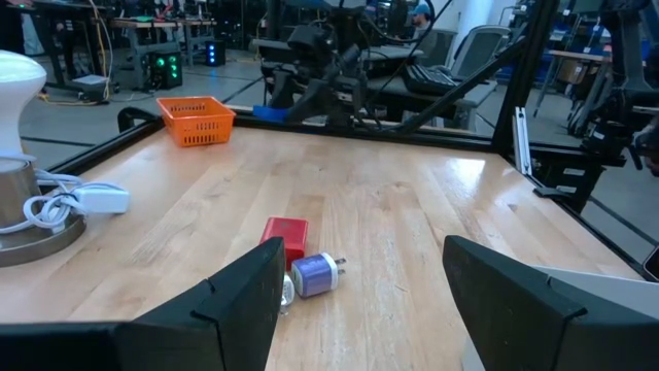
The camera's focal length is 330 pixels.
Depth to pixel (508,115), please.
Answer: roughly 718 millimetres
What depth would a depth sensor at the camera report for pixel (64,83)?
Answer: roughly 3619 millimetres
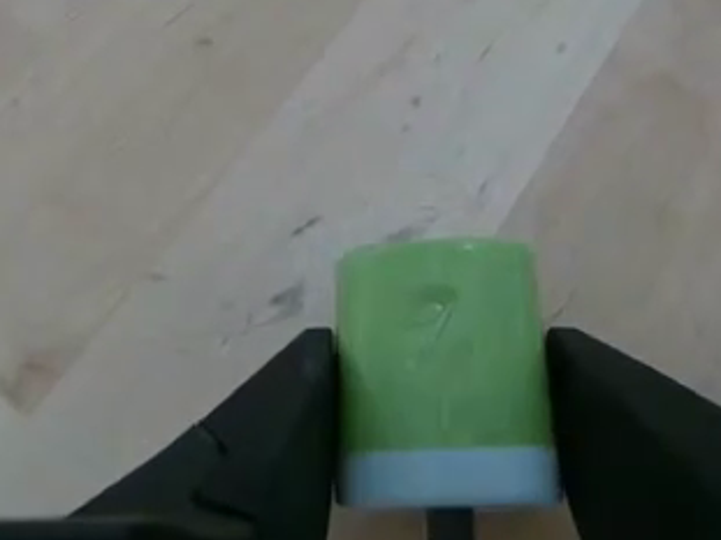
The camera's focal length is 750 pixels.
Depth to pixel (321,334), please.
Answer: roughly 104 millimetres
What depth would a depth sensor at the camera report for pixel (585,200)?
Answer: roughly 134 millimetres
